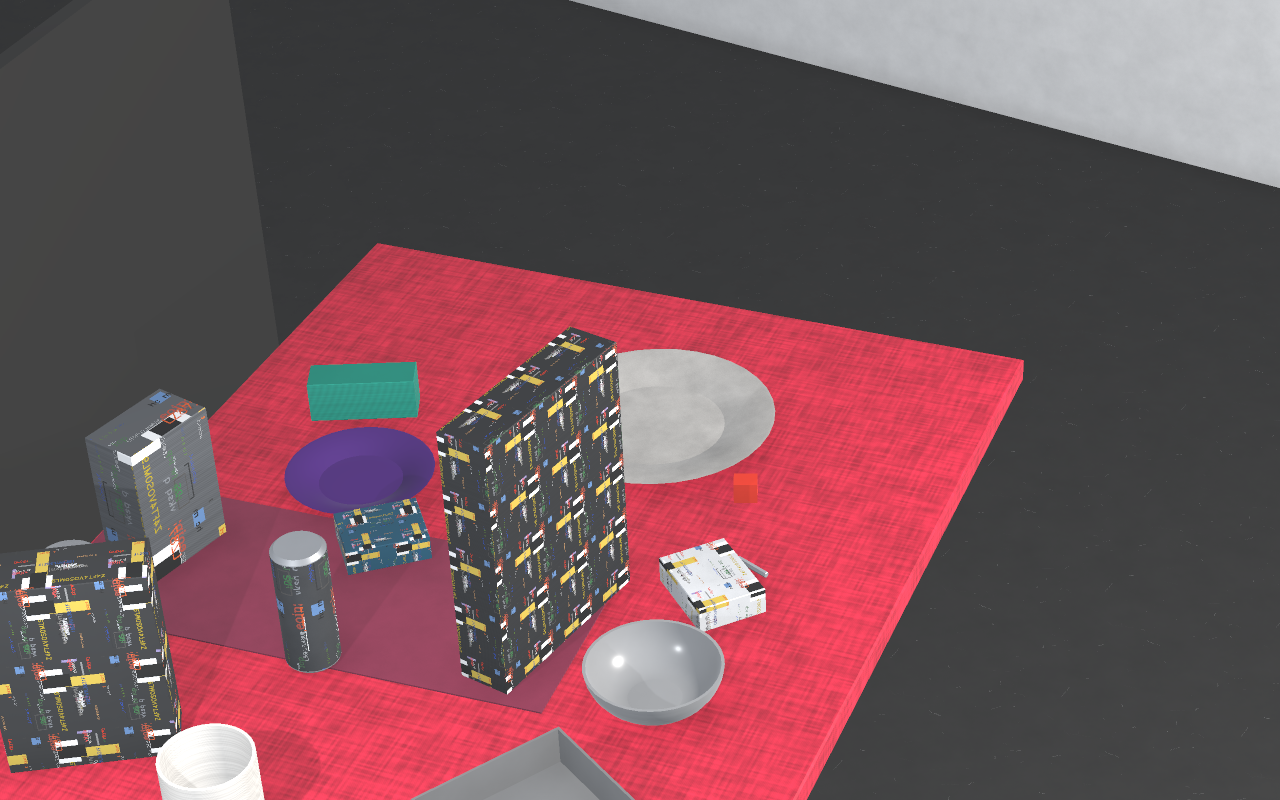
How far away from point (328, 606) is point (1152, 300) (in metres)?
2.315

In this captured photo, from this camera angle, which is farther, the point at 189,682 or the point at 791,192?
the point at 791,192

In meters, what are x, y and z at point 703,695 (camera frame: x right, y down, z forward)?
(0.057, 0.265, 2.276)

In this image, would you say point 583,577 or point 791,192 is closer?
point 583,577

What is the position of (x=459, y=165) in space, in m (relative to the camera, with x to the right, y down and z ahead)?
(-0.344, -0.447, 4.830)

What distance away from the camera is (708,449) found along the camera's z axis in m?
2.661

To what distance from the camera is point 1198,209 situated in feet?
15.006

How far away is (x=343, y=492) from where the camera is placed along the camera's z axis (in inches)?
103.26

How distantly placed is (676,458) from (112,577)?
0.681m

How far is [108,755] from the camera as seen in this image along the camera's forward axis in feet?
7.531

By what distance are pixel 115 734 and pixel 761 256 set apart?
7.837ft

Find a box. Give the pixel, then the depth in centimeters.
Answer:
[84, 656], 223.0 centimeters

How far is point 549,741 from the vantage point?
7.383ft

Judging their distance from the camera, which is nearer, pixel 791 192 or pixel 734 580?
pixel 734 580

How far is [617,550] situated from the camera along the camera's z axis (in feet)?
8.027

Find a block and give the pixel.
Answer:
[745, 488]

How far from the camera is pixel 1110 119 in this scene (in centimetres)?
476.7

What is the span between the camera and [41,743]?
2278 millimetres

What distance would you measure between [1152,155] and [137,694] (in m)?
2.946
